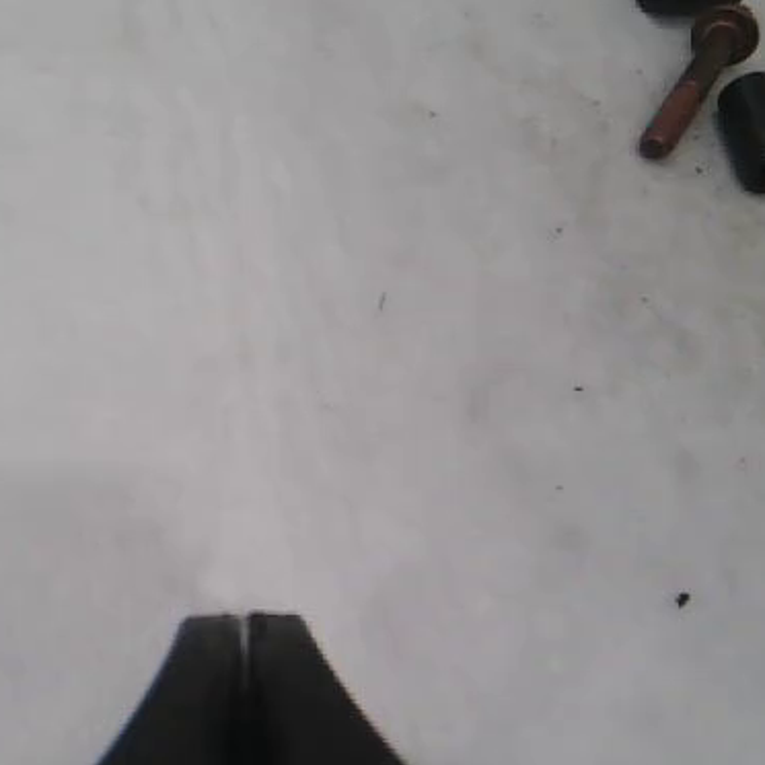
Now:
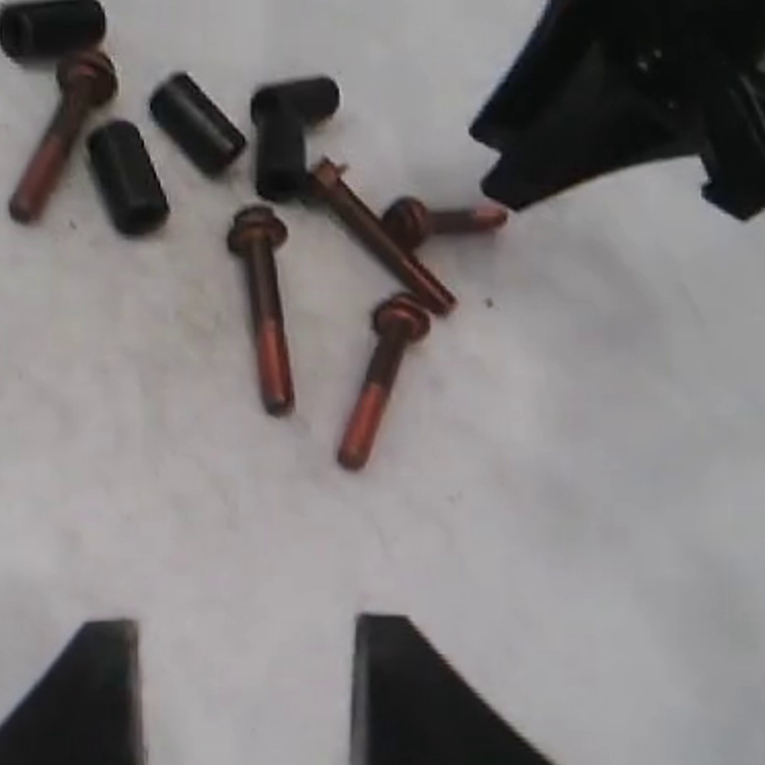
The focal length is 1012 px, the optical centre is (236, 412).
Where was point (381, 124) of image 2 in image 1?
out of view
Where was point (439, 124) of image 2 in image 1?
out of view
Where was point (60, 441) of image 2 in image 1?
[678, 368]
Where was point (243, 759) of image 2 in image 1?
out of view
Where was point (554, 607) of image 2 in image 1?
out of view
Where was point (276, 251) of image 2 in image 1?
out of view
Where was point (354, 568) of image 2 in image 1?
out of view
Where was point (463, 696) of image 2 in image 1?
on the gripper
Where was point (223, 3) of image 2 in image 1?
out of view
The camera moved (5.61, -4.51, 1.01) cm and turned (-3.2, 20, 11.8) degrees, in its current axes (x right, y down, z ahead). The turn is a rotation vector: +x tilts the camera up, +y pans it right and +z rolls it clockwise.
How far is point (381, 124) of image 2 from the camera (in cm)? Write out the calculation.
Match in image 1: out of view, so can't triangulate
Estimated depth ≈ 42.5 cm
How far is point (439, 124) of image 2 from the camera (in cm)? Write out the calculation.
Match in image 1: out of view, so can't triangulate
Estimated depth ≈ 44.7 cm
